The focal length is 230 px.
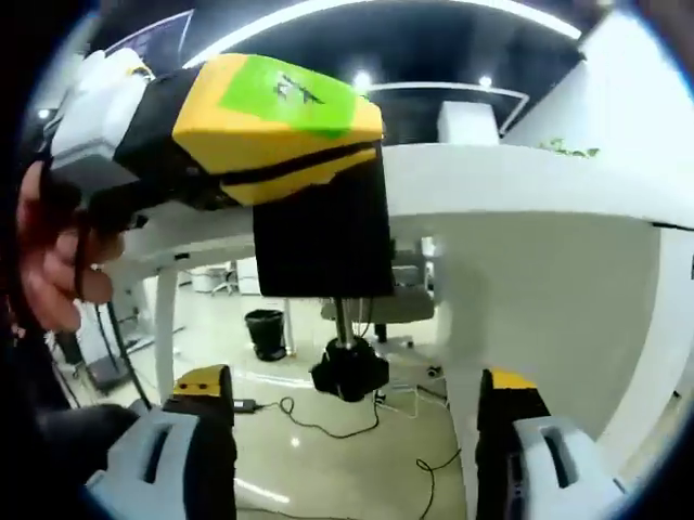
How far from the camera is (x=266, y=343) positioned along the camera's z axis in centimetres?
126.7

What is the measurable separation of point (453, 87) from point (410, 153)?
3.35 metres

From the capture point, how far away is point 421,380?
95.9 cm

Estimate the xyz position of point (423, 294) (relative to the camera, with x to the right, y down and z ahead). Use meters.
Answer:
(0.298, 0.151, 1.015)

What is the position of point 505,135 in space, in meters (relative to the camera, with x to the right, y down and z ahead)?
(2.733, -2.328, 3.124)

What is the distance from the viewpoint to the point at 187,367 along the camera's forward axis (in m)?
1.08

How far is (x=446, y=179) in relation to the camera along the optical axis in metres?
0.07

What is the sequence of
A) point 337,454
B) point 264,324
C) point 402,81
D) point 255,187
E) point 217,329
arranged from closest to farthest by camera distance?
point 255,187 → point 337,454 → point 264,324 → point 217,329 → point 402,81

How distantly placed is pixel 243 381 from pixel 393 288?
4.278 ft

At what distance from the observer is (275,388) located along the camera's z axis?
968 mm

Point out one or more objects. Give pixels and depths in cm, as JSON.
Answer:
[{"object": "white desk", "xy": [521, 182], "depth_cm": 6.1}, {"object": "bin", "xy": [267, 333], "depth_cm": 126.3}, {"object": "black clamp fixture", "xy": [323, 236], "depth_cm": 7.2}]

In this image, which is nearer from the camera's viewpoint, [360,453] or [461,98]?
[360,453]

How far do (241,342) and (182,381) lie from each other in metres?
1.75

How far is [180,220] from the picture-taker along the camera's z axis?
8.8cm

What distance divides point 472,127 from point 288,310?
3.14m

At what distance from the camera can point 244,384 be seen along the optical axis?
0.99 meters

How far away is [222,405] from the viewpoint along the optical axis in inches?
2.47

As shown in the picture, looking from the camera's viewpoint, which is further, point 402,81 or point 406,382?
point 402,81
